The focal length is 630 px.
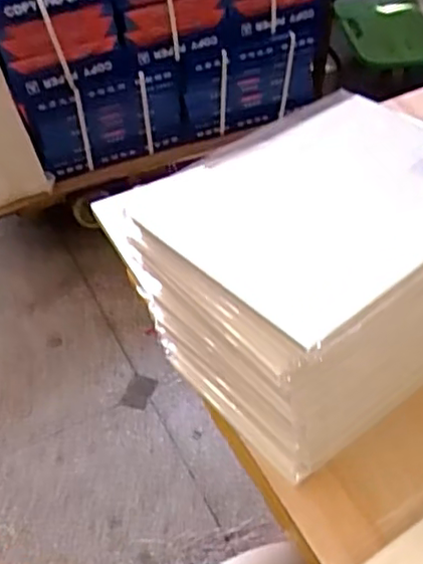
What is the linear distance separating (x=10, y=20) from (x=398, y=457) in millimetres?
1500

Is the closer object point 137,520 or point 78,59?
point 137,520

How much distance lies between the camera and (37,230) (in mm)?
2084

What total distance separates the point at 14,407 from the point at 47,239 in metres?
0.608

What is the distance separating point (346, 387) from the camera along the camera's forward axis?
0.468m

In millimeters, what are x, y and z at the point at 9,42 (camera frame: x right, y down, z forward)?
(-482, -558, 1693)

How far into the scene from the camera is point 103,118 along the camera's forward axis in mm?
1865

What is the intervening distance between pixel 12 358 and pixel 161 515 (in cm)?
72.5

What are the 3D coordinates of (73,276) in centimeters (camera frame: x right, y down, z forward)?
(-41.2, 0.2, 196.9)

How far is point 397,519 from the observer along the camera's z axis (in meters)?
0.490

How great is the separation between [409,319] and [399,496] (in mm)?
159

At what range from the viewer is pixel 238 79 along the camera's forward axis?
192.4cm

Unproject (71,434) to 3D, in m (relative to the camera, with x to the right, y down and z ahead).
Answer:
(-0.347, 0.389, 1.553)

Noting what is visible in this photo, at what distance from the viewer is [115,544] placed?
133.1 centimetres

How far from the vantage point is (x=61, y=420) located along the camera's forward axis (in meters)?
1.592

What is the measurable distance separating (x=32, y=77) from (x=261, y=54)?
0.627 metres

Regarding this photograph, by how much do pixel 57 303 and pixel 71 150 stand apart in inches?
17.32

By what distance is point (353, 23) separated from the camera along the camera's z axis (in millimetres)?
2515

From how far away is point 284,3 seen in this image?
1.913 meters
